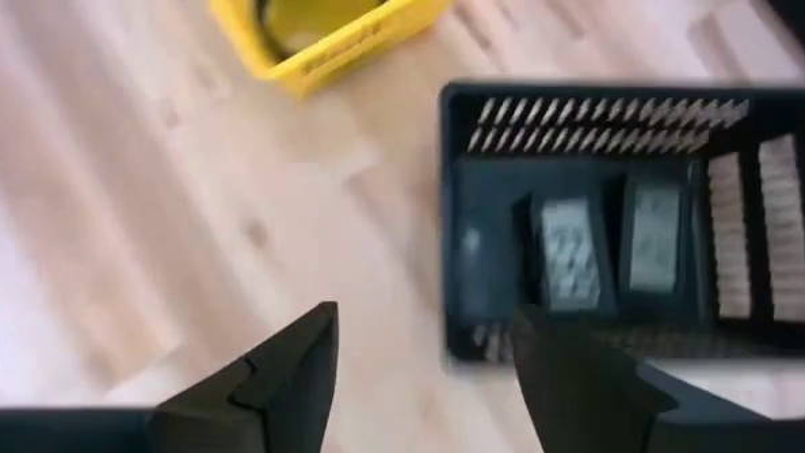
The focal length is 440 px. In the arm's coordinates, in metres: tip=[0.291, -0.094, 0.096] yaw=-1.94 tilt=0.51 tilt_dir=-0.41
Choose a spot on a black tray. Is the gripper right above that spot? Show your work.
Black tray: pixel (750, 204)
Spot straight below the gripper: (400, 316)
Error right in the picture ≈ 0.162 m
Error up in the picture ≈ 0.053 m
Picture right, in the arm's axes = (cos(yaw), sin(yaw)) = (cos(-1.94), sin(-1.94)) = (-0.361, -0.933)
Picture up, in the arm's axes = (-sin(yaw), cos(yaw)) = (0.933, -0.361)
Move = error right × picture right + error up × picture up = 0.162 × (-0.361, -0.933) + 0.053 × (0.933, -0.361) = (-0.009, -0.170) m
New position = tip + move = (0.291, -0.094) + (-0.009, -0.170) = (0.282, -0.264) m
Length of the move = √((-0.009)² + (-0.170)²) = 0.170 m
Lined up (within 0.02 m)? 0.170 ≥ 0.02, so no
